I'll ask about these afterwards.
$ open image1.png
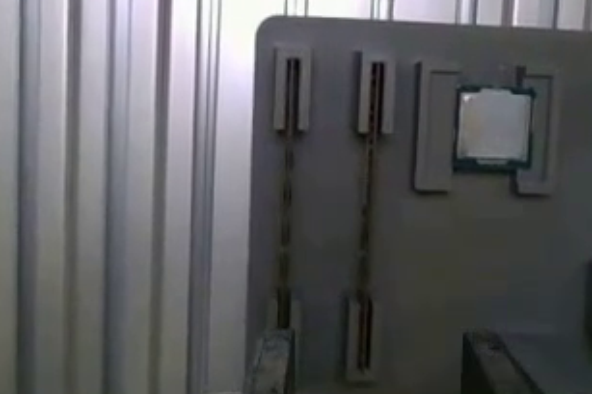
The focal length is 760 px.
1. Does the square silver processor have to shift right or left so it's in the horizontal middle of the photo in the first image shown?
Left.
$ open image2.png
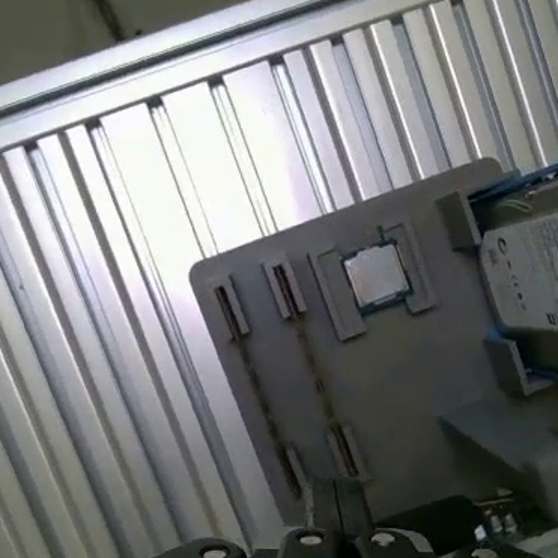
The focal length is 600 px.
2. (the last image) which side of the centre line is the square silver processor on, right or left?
Right.
